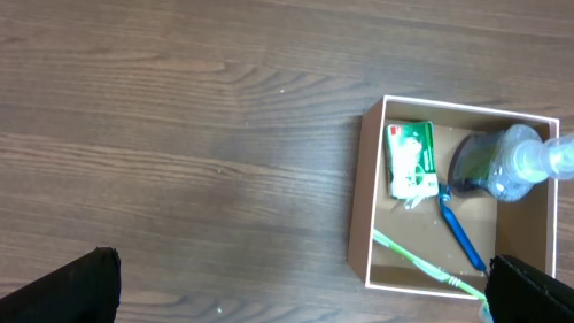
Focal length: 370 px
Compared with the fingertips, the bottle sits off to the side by 0.192m to the right.
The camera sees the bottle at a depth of 0.363m.
